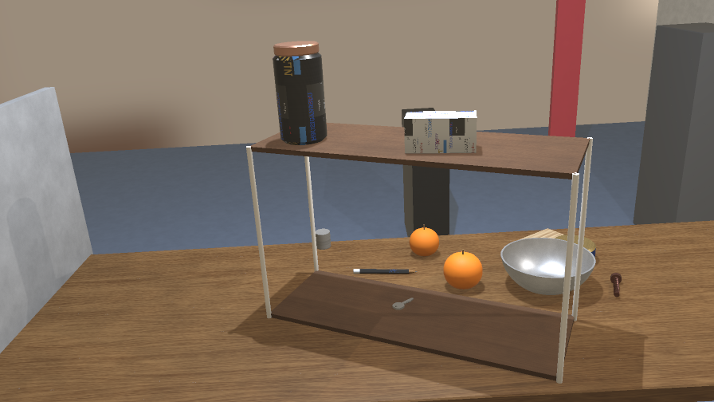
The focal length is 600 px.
**From the camera's viewpoint, is the bolt @ [616, 282] closer in than point [110, 398]?**
no

**I want to know how far the jar @ [300, 92] is from the camera. Give it in cm. Digits only.**
90

**Give me the range from the camera to point [499, 134]. Give it in cm. Digits only.**
93

**Do you think the cylinder @ [323, 238] or point [464, 314] is closer to the camera?**
point [464, 314]

